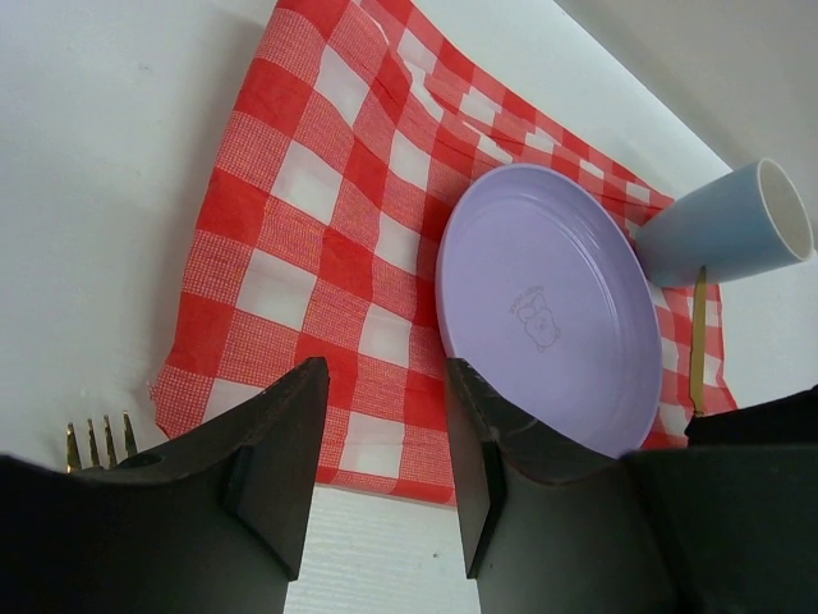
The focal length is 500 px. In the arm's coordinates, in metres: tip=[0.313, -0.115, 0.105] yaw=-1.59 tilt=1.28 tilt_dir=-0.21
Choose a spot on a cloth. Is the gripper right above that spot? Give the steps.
Cloth: at (364, 124)
Spot straight below the gripper: (282, 410)
Error right in the image ≈ 0.021 m
Error up in the image ≈ 0.146 m
Image right, in the arm's axes = (cos(yaw), sin(yaw)) = (cos(-1.59), sin(-1.59)) = (-0.019, -1.000)
Image up, in the arm's axes = (-sin(yaw), cos(yaw)) = (1.000, -0.019)
Move = error right * image right + error up * image up = 0.021 * (-0.019, -1.000) + 0.146 * (1.000, -0.019) = (0.146, -0.024) m
Goal = tip + move = (0.313, -0.115) + (0.146, -0.024) = (0.459, -0.139) m
Distance to move = sqrt(0.146^2 + (-0.024)^2) = 0.148 m
Lined up (within 0.02 m)? 0.148 >= 0.02, so no
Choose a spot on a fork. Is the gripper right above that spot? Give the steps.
Fork: at (74, 457)
Spot straight below the gripper: (282, 410)
Error right in the image ≈ -0.077 m
Error up in the image ≈ -0.022 m
Image right, in the arm's axes = (cos(yaw), sin(yaw)) = (cos(-1.59), sin(-1.59)) = (-0.019, -1.000)
Image up, in the arm's axes = (-sin(yaw), cos(yaw)) = (1.000, -0.019)
Move = error right * image right + error up * image up = -0.077 * (-0.019, -1.000) + (-0.022) * (1.000, -0.019) = (-0.021, 0.077) m
Goal = tip + move = (0.313, -0.115) + (-0.021, 0.077) = (0.292, -0.038) m
Distance to move = sqrt((-0.021)^2 + 0.077^2) = 0.080 m
Lined up (within 0.02 m)? 0.080 >= 0.02, so no
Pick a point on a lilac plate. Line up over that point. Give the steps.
Lilac plate: at (546, 306)
Spot straight below the gripper: (282, 410)
Error right in the image ≈ 0.171 m
Error up in the image ≈ 0.081 m
Image right, in the arm's axes = (cos(yaw), sin(yaw)) = (cos(-1.59), sin(-1.59)) = (-0.019, -1.000)
Image up, in the arm's axes = (-sin(yaw), cos(yaw)) = (1.000, -0.019)
Move = error right * image right + error up * image up = 0.171 * (-0.019, -1.000) + 0.081 * (1.000, -0.019) = (0.078, -0.173) m
Goal = tip + move = (0.313, -0.115) + (0.078, -0.173) = (0.391, -0.288) m
Distance to move = sqrt(0.078^2 + (-0.173)^2) = 0.190 m
Lined up already (within 0.02 m)? 0.190 >= 0.02, so no
